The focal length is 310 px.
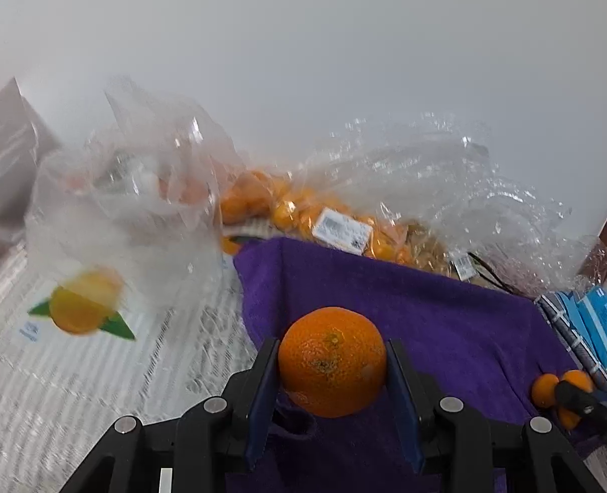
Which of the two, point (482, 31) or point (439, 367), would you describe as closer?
point (439, 367)

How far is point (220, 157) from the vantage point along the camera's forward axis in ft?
0.92

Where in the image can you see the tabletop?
[11,396]

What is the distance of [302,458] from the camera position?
136 mm

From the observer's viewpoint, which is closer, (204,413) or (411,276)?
(204,413)

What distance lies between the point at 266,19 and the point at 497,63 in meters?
0.32

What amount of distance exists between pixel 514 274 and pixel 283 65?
0.42m

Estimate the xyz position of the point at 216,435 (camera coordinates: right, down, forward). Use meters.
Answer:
(-0.024, 0.048, 0.067)

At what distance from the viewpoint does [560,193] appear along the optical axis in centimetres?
42.1

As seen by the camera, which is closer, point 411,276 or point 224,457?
point 224,457

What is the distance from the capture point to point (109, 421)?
0.402 feet

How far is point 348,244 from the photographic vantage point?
1.066ft

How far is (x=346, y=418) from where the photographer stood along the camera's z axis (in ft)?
0.55

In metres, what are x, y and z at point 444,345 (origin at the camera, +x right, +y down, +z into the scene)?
(0.126, 0.089, 0.246)

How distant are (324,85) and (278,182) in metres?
0.14

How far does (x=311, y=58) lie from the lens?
33.0 cm

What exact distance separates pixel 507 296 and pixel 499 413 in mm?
157

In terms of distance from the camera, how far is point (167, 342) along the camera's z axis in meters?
0.18
